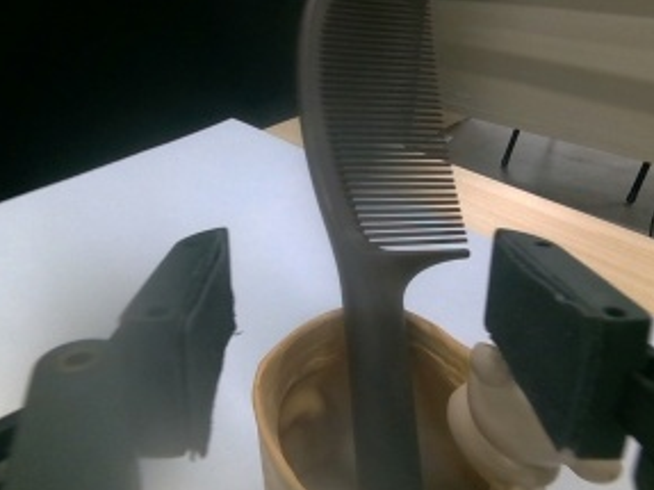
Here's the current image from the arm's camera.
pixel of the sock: Not in this picture.
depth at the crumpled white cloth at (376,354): Not in view.
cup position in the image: (313,406)
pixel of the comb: (379,190)
